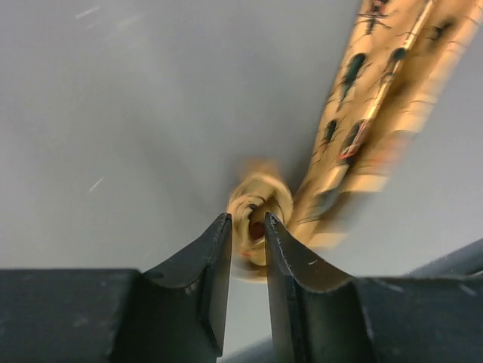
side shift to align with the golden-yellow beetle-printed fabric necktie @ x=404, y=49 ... 0.077 meters to the right
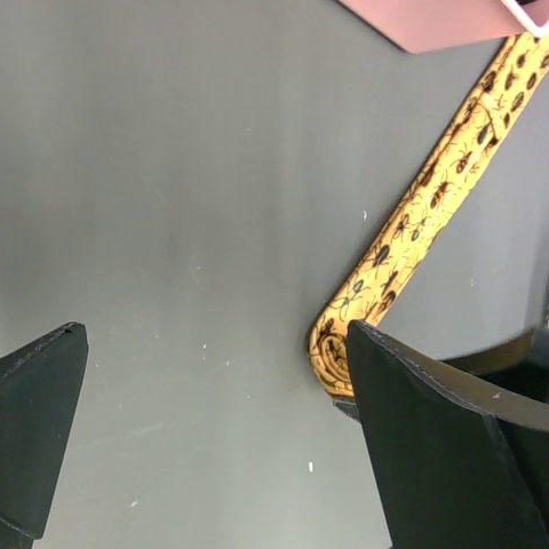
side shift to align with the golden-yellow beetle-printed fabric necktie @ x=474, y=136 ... 0.219 meters to the right
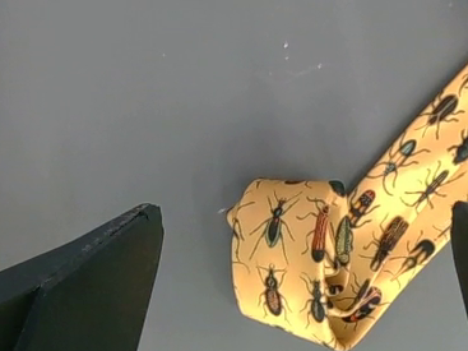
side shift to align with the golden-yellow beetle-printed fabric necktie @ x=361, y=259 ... 0.030 meters to the right
